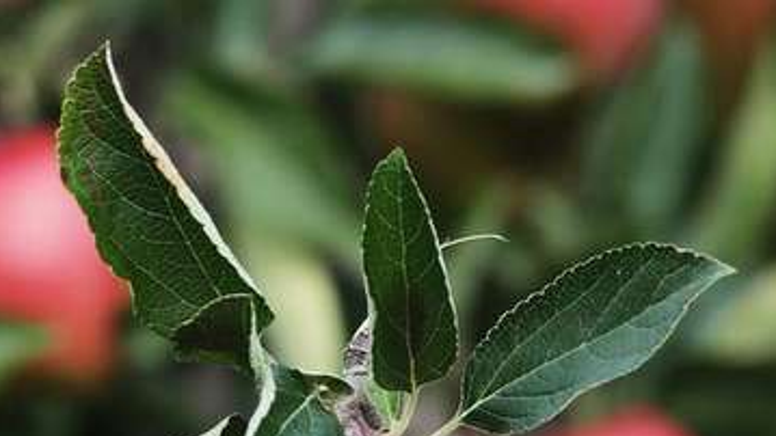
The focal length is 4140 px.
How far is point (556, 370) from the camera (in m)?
0.769
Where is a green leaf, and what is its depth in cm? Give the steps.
Pixel: (152, 221)
Edges: (70, 78), (238, 363)
Span in the image = sqrt((238 - 70)**2 + (363 - 78)**2) = 331 px
Real span ~ 6.0 cm
Distance = focal length * real span / span in the image = 4140 * 6.0 / 331 = 75.0 cm
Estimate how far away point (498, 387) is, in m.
0.777
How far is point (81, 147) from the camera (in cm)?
73.9
